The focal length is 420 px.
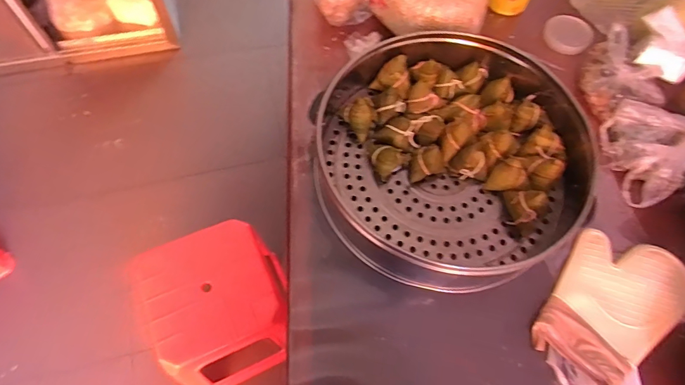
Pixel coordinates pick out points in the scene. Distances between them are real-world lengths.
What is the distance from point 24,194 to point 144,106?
1.817 feet

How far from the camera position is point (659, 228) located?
77.3cm

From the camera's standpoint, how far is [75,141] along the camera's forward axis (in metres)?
1.651

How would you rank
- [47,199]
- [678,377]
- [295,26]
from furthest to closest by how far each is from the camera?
[47,199]
[295,26]
[678,377]

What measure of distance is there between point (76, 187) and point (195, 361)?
3.259 feet

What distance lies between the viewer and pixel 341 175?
761mm

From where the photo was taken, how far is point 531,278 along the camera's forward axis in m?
0.675

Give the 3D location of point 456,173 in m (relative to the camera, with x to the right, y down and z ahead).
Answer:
(0.211, -0.034, 0.767)

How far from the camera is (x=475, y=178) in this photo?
0.757 metres

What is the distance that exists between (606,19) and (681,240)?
1.826ft

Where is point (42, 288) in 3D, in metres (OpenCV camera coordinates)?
(-0.991, 0.317, 1.386)

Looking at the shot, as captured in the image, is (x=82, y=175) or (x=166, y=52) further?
(x=166, y=52)

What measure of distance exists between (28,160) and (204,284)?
110.3 centimetres

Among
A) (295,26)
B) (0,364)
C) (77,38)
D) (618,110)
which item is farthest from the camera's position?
(77,38)

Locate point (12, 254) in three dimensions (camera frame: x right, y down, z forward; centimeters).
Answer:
(-113.7, 21.3, 144.8)

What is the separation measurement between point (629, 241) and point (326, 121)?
601 mm

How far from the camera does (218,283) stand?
958mm

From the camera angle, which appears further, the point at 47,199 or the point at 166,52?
the point at 166,52

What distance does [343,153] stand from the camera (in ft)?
2.554

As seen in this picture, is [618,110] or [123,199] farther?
[123,199]

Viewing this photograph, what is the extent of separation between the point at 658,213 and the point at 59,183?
1807mm

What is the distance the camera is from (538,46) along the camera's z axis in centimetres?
94.4

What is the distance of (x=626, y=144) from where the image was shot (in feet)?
2.571
